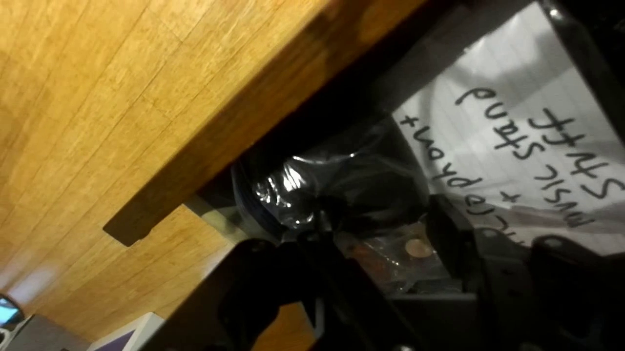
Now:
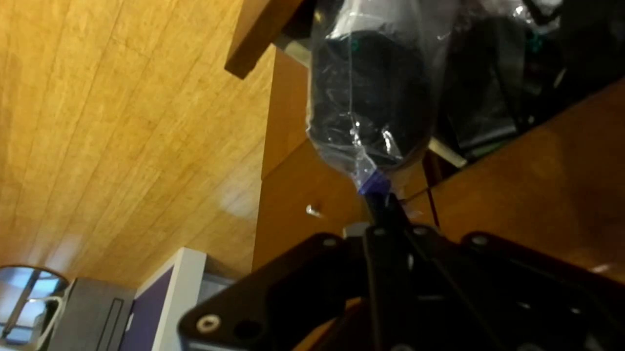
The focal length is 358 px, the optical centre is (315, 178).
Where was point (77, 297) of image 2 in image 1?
[26, 336]
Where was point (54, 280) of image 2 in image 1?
[12, 310]
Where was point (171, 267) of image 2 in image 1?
[132, 330]
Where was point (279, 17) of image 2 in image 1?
[173, 193]
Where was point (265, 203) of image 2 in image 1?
hidden
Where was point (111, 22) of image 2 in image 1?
[146, 82]
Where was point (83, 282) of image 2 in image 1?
[38, 321]
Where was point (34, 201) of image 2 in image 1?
[20, 225]
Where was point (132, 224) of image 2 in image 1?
[107, 274]
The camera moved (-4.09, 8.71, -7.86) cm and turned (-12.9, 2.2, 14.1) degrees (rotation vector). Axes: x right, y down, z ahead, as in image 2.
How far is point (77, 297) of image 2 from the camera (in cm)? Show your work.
In image 1: (26, 336)
Lens distortion: small
Corrected for the turn = (26, 336) rotated by (12.9, -2.2, -14.1) degrees = (65, 312)
Shift in y = 312 - 297 = 15 px
Pixels from centre = 312 - 178 = 134 px
Depth = (focal length · move down - pixels from centre · move ahead) / shift = (358 · 8.71 - 134 · (-7.86)) / 15 = (3118.18 - (-1053.24)) / 15 = 4171.42 / 15 = 278.1 cm
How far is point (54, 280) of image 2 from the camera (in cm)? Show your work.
In image 1: (12, 310)
Lens distortion: small
Corrected for the turn = (12, 310) rotated by (12.9, -2.2, -14.1) degrees = (43, 294)
Shift in y = 294 - 280 = 14 px
Pixels from centre = 294 - 178 = 116 px
Depth = (focal length · move down - pixels from centre · move ahead) / shift = (358 · 8.71 - 116 · (-7.86)) / 14 = (3118.18 - (-911.76)) / 14 = 4029.94 / 14 = 287.9 cm
